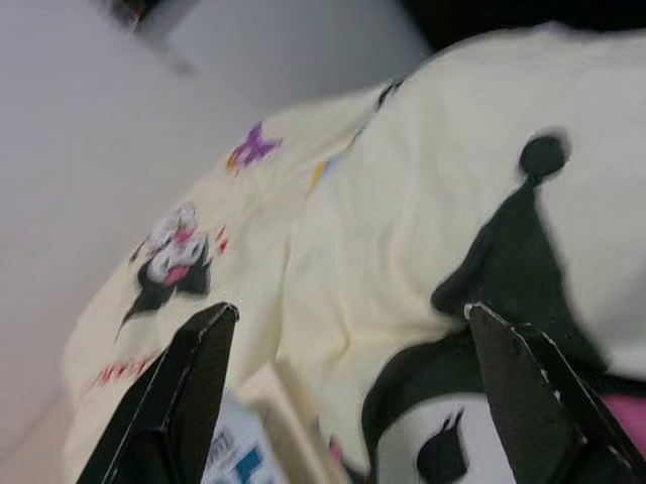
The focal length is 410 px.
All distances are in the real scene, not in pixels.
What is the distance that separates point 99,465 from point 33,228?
899mm

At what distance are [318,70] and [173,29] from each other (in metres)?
0.306

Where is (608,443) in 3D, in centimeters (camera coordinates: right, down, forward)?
(4.5, 3.2, 6.5)

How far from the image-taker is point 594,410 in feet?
0.232

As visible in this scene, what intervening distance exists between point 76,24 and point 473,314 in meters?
0.966

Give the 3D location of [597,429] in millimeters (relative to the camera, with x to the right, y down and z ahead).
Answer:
(44, 31, 67)

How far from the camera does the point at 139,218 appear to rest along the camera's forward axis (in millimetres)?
825

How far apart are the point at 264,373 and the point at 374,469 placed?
83mm

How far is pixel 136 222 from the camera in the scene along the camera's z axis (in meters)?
0.824

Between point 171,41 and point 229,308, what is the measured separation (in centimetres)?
86.9

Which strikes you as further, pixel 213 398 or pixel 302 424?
pixel 302 424

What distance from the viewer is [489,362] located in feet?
0.344

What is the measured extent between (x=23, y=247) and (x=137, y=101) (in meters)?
0.356

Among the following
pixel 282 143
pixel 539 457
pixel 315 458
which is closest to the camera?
pixel 539 457

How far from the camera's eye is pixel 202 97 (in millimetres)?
840

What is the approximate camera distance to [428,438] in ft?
0.655

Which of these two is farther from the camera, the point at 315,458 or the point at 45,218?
the point at 45,218

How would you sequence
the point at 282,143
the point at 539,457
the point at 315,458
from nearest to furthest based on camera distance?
the point at 539,457 → the point at 315,458 → the point at 282,143

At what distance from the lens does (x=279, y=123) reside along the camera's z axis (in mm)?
745

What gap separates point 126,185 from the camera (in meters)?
0.816

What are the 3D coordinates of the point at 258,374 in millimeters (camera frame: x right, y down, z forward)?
(-42, 83, 254)

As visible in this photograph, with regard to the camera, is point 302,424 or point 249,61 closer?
point 302,424

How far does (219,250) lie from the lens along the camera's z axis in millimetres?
625
